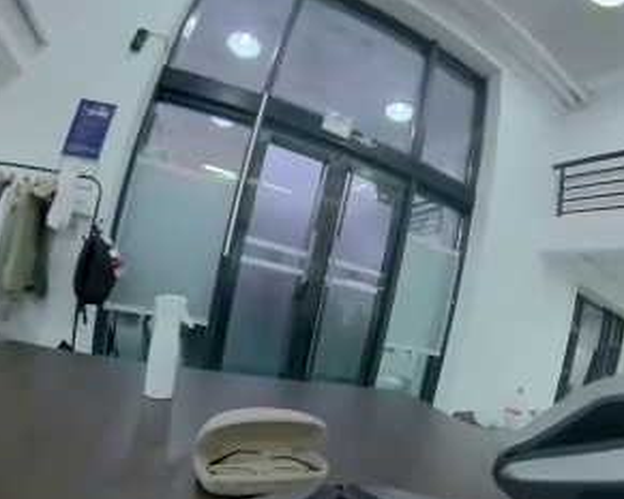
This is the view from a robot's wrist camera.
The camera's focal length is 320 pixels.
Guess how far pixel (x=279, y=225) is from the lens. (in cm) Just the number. 291
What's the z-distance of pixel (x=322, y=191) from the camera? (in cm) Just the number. 307
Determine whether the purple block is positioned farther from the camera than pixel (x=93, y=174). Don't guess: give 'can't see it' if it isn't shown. can't see it
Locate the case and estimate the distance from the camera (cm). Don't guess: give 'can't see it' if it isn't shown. (x=258, y=448), 34 cm
